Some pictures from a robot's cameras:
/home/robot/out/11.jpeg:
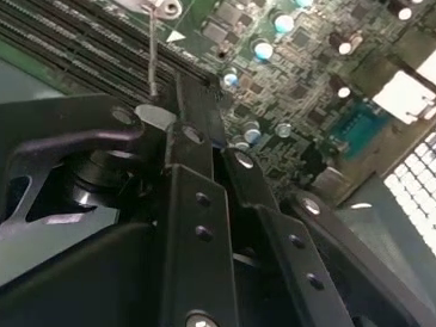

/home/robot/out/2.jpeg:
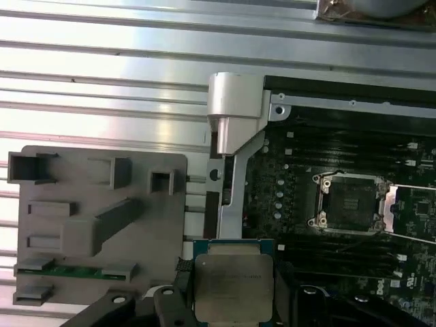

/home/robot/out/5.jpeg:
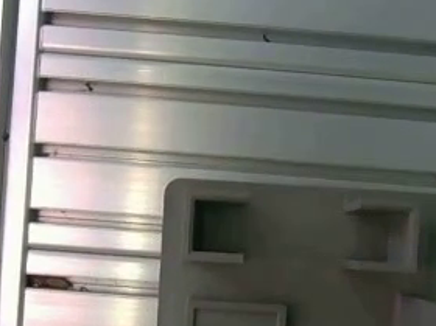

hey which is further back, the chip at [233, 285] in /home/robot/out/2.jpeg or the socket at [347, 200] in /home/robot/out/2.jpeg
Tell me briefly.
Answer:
The socket is the more distant one.
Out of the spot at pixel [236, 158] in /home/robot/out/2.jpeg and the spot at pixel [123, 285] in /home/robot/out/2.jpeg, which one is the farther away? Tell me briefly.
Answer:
Looks like the spot at pixel [123, 285] in /home/robot/out/2.jpeg.
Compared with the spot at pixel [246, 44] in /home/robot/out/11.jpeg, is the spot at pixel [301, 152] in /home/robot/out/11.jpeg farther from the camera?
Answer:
yes
